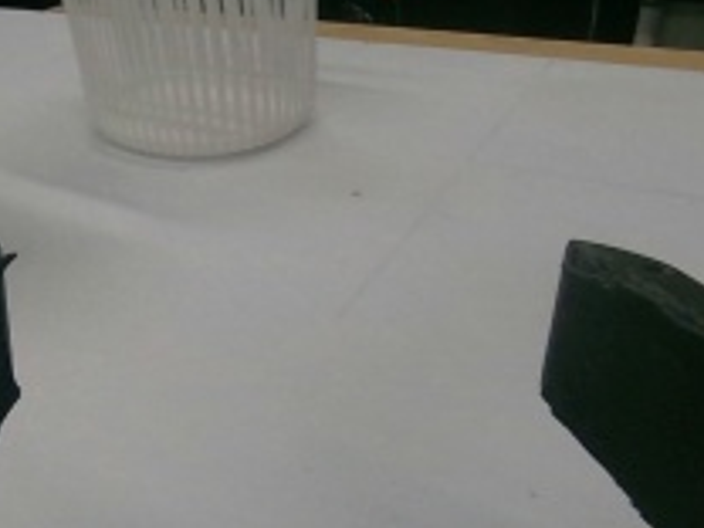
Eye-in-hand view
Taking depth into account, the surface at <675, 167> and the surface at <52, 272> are 10.4 in apart.
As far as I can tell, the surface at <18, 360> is 9.1 in from the camera.
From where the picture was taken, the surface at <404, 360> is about 9.2 in away.
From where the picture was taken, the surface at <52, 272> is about 10.8 in away.
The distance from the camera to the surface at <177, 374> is 9.0 in.
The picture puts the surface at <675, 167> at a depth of 13.4 in.
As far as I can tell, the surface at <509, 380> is 9.0 in from the camera.
